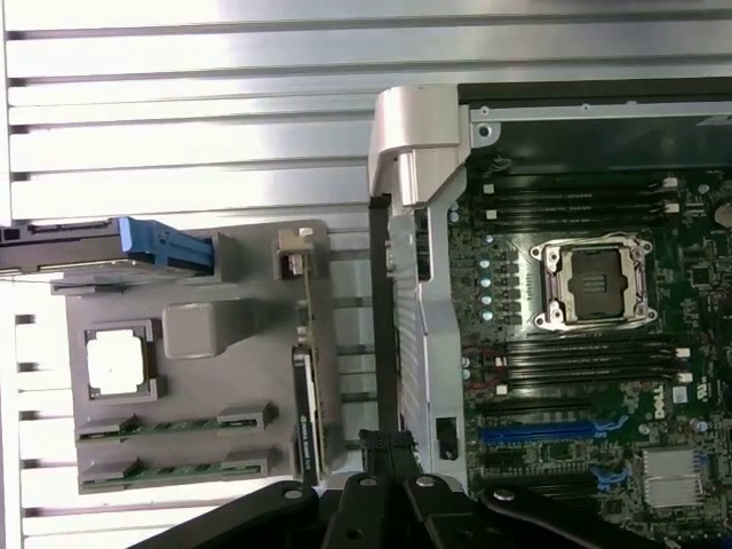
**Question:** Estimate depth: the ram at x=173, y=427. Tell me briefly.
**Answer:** About 355 mm.

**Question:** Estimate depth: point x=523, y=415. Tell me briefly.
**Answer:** About 363 mm.

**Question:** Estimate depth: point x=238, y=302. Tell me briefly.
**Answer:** About 314 mm.

